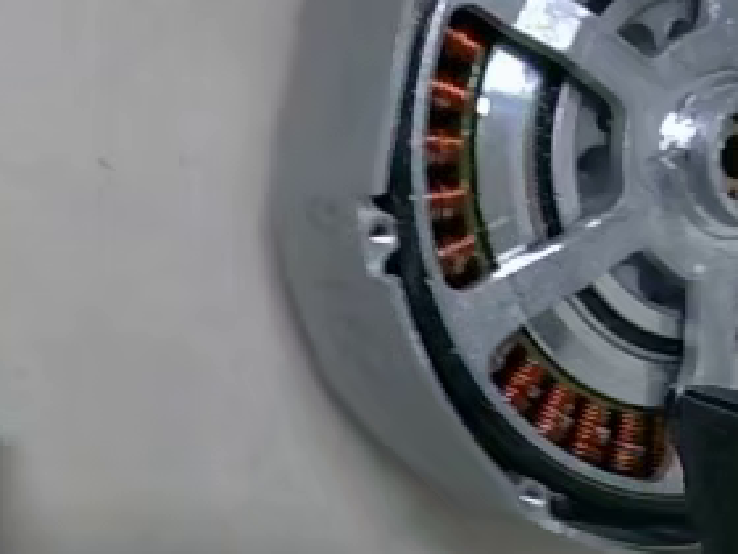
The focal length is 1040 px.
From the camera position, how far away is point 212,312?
121 millimetres

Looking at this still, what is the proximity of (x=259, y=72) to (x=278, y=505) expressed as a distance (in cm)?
5.2

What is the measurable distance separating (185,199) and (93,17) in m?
0.023

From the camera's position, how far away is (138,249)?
116mm

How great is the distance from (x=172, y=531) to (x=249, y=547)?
0.010 meters

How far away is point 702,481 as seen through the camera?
0.099 metres

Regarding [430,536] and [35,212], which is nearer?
[35,212]

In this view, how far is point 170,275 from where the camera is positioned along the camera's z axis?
0.386 ft

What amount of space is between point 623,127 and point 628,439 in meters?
0.035

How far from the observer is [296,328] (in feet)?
0.415

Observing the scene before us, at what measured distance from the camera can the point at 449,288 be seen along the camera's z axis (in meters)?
0.111

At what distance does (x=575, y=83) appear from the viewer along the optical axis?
0.392ft

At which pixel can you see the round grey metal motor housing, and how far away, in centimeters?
(644, 133), 12.2 centimeters

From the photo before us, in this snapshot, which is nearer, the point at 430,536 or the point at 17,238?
the point at 17,238

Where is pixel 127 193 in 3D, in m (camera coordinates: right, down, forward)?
(-0.027, -0.009, 0.115)

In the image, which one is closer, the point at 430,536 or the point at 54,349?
the point at 54,349

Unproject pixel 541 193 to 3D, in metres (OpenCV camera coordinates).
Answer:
(0.018, -0.009, 0.118)

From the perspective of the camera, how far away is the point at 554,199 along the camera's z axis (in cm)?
11.9
